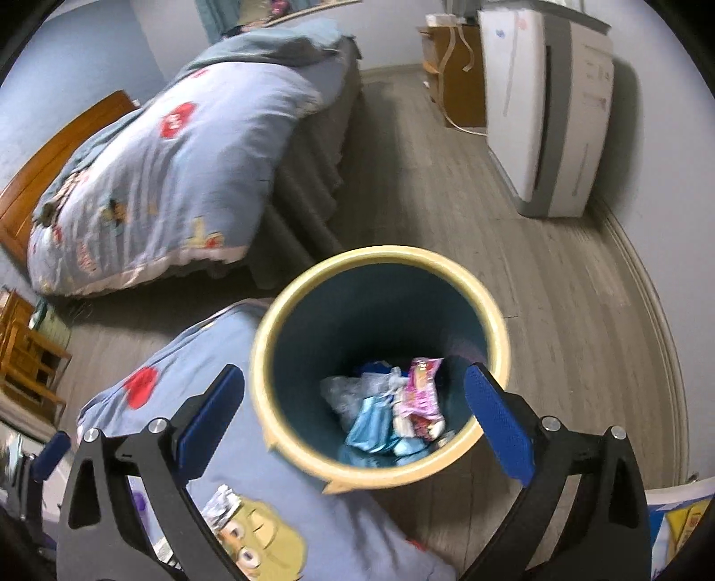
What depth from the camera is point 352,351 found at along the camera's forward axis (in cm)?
43.9

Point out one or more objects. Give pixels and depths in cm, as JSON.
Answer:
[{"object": "pink snack wrapper", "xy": [422, 393], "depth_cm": 39.0}, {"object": "light blue face mask", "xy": [370, 425], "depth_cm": 36.8}]

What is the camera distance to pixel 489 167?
81.1cm

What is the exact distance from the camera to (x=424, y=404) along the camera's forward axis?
37.4cm

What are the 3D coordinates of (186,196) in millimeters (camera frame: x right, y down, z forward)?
(-213, -123, 288)

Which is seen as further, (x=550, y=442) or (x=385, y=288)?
(x=385, y=288)

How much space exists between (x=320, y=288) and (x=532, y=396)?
429 millimetres

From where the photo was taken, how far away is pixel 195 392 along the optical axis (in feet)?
1.007

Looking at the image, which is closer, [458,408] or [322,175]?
[458,408]

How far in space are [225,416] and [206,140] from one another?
0.329 metres

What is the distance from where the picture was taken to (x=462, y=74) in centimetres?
79.6

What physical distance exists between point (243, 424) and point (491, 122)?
1.029 metres

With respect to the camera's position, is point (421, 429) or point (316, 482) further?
point (421, 429)

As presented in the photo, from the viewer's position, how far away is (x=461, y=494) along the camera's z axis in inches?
13.64

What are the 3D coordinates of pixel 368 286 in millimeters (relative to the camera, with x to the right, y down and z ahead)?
(19, -8, 355)

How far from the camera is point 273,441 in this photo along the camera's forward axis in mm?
227

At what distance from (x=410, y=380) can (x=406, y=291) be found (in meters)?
0.155

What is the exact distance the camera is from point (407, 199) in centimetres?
78.9
